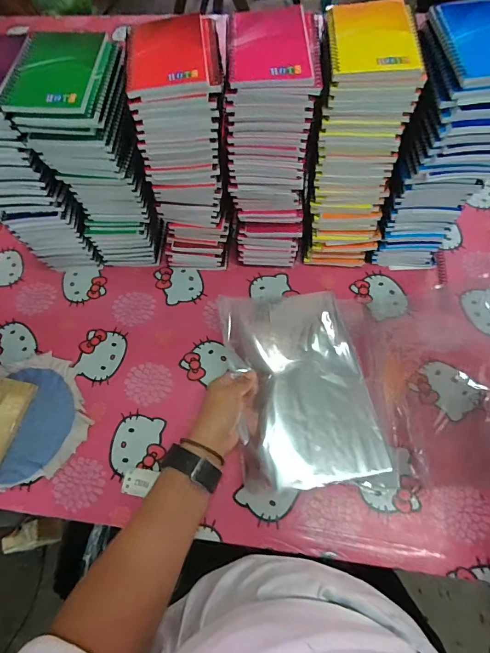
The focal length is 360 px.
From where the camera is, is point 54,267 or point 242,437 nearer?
point 242,437

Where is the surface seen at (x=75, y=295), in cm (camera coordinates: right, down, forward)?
(-28.0, -5.0, 59.2)

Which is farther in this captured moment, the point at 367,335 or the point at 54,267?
the point at 54,267

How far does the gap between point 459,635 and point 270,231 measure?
49.92 inches

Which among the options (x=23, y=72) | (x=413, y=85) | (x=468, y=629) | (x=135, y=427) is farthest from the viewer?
(x=468, y=629)

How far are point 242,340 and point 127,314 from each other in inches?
7.97

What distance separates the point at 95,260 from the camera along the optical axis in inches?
23.19

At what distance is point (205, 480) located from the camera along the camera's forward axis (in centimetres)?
37.5

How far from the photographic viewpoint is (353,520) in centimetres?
42.6

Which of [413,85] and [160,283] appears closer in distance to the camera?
[413,85]

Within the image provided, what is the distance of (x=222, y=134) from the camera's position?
0.397 meters

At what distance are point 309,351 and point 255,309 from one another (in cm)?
9.7

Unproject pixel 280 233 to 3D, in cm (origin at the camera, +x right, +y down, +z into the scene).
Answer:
(5.2, -13.8, 53.3)

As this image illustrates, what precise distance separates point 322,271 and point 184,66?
340 mm

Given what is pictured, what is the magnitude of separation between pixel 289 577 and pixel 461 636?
1.089 meters

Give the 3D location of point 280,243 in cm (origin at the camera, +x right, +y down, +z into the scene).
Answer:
(5.3, -12.6, 54.4)

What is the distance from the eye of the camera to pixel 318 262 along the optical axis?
0.583m

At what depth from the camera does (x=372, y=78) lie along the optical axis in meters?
0.345

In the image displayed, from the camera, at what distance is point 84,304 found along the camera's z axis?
589mm

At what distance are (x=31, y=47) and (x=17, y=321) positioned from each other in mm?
374

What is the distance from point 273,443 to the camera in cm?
44.1

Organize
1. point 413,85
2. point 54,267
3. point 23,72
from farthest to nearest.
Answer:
point 54,267
point 23,72
point 413,85

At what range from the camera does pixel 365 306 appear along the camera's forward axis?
545mm
